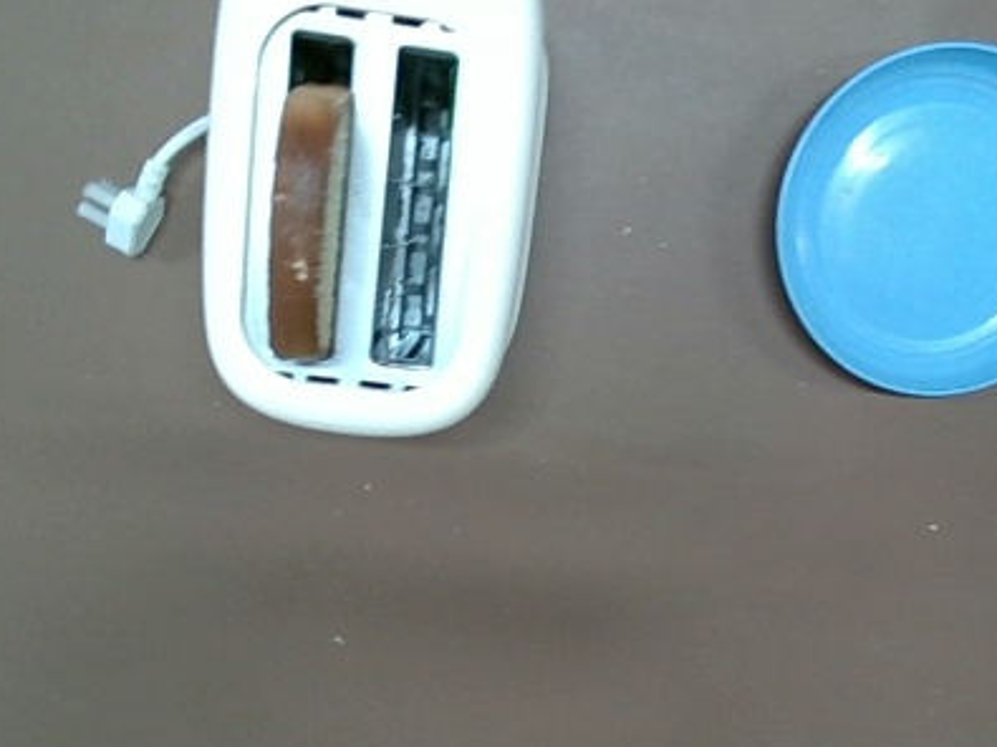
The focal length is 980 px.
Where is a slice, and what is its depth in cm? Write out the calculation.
Location: (319, 114)
Opposite edges: (296, 360), (318, 86)
Size in the image = sqrt((318 - 296)**2 + (360 - 86)**2) = 275 px
Actual size ~ 10.0 cm
Depth = focal length * actual size / size in the image = 980 * 10.0 / 275 = 35.6 cm
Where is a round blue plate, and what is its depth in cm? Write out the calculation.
Location: (947, 190)
Opposite edges: (945, 44), (945, 394)
Size in the image = 394 - 44 = 350 px
Actual size ~ 19.8 cm
Depth = focal length * actual size / size in the image = 980 * 19.8 / 350 = 55.4 cm
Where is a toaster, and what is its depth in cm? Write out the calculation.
Location: (379, 29)
Opposite edges: (211, 145), (535, 170)
Size in the image = sqrt((535 - 211)**2 + (170 - 145)**2) = 325 px
Actual size ~ 13.0 cm
Depth = focal length * actual size / size in the image = 980 * 13.0 / 325 = 39.2 cm
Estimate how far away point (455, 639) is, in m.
0.61
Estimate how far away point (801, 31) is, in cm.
55.0
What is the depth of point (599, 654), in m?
0.62
